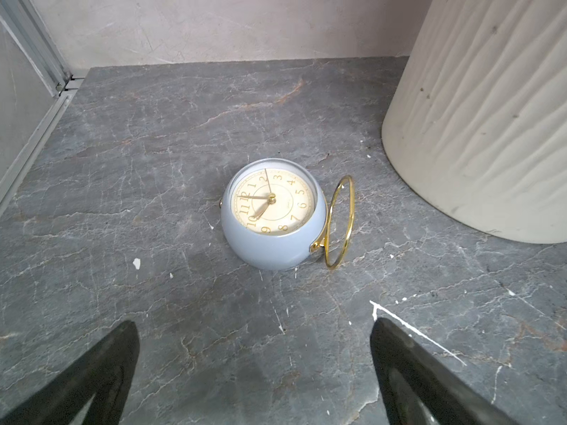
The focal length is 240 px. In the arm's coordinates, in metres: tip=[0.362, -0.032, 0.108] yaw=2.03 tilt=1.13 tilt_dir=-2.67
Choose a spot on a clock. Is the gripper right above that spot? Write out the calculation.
Clock: at (275, 214)
Where the gripper would land: (256, 366)
Offset right in the image ≈ 0.016 m
Offset up in the image ≈ 0.088 m
Image right, in the arm's axes = (cos(yaw), sin(yaw)) = (cos(2.03), sin(2.03)) = (-0.443, 0.896)
Image up, in the arm's axes = (-sin(yaw), cos(yaw)) = (-0.896, -0.443)
Move = offset right × image right + offset up × image up = 0.016 × (-0.443, 0.896) + 0.088 × (-0.896, -0.443) = (-0.086, -0.025) m
Goal = tip + move = (0.362, -0.032) + (-0.086, -0.025) = (0.276, -0.057) m
Length of the move = √((-0.086)² + (-0.025)²) = 0.090 m
Lined up (within 0.02 m)? 0.090 ≥ 0.02, so no
